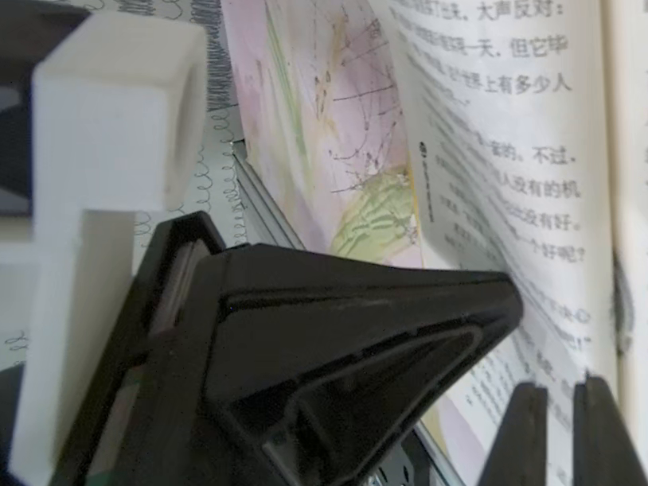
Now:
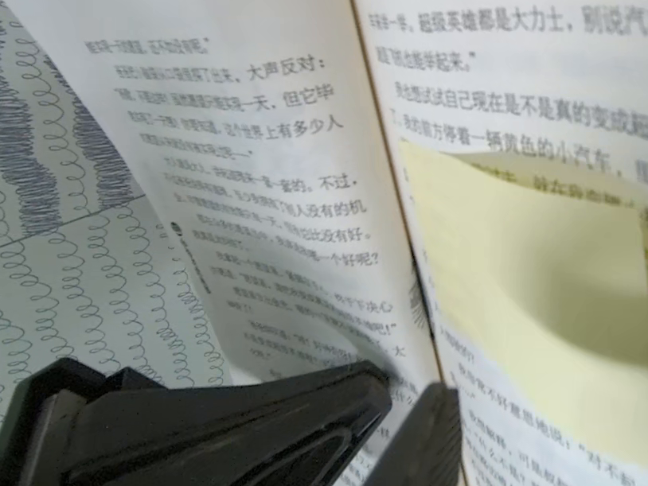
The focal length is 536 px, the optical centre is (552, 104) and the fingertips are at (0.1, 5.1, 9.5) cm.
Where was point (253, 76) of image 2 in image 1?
[482, 15]
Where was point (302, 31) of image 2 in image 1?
out of view
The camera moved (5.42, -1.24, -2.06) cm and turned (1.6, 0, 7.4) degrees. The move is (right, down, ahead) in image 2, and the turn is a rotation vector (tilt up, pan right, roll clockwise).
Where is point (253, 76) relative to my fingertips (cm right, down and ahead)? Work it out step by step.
Same point in image 1: (482, 15)
Lens distortion: small
Corrected for the turn = (482, 15) rotated by (-1.6, 0, -7.4) degrees = (472, 40)
Shift in x = 472 - 253 = 219 px
Pixels from centre = 472 - 552 = -80 px
Depth = (focal length * move right - pixels from centre * move ahead) / shift = (536 * 5.42 - (-80) * (-2.06)) / 219 = (2905.12 - 164.8) / 219 = 2740.32 / 219 = 12.5 cm
Right of the camera = (x - centre x) * depth / focal length = (253 - 552) * 12.5 / 536 = -7.0 cm
Down from the camera = (y - centre y) * depth / focal length = (76 - 104) * 12.5 / 536 = -0.7 cm
From the fingertips = (right, down, depth) - fingertips = (-7.0, -0.7, 12.5) - (0.1, 5.1, 9.5) = (-7.1, -5.8, 3.0) cm
Between the fingers? no
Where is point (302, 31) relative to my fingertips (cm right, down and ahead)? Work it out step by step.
Same point in image 1: out of view, so can't triangulate
Depth by eye ~ 13.1 cm
Right of the camera = (x - centre x) * depth / focal length = (302 - 552) * 13.1 / 536 = -6.1 cm
Down from the camera = (y - centre y) * depth / focal length = (31 - 104) * 13.1 / 536 = -1.8 cm
From the fingertips = (right, down, depth) - fingertips = (-6.1, -1.8, 13.1) - (0.1, 5.1, 9.5) = (-6.2, -6.9, 3.6) cm
Between the fingers? no
